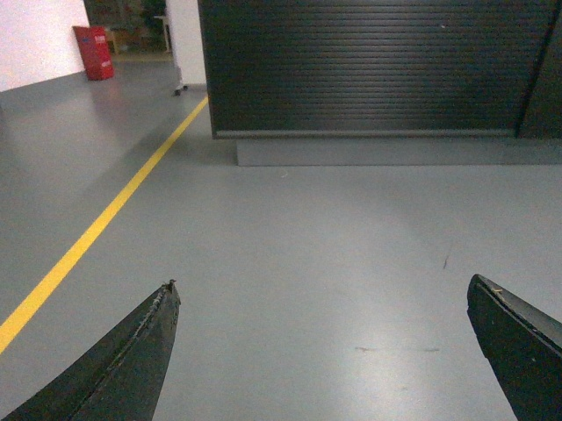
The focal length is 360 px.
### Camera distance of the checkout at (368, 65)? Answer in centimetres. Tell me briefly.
The distance between the lens and the checkout at (368, 65) is 136.2 centimetres.

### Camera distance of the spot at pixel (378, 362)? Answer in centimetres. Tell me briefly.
The distance between the lens and the spot at pixel (378, 362) is 74.5 centimetres.

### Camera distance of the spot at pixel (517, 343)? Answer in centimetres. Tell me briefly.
The distance between the lens and the spot at pixel (517, 343) is 8.0 centimetres.

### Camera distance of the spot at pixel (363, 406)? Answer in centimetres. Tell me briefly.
The distance between the lens and the spot at pixel (363, 406) is 66.2 centimetres.

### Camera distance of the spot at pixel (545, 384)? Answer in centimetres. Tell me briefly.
The distance between the lens and the spot at pixel (545, 384) is 7.3 centimetres.

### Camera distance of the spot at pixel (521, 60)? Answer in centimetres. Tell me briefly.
The distance between the lens and the spot at pixel (521, 60) is 137.8 centimetres.

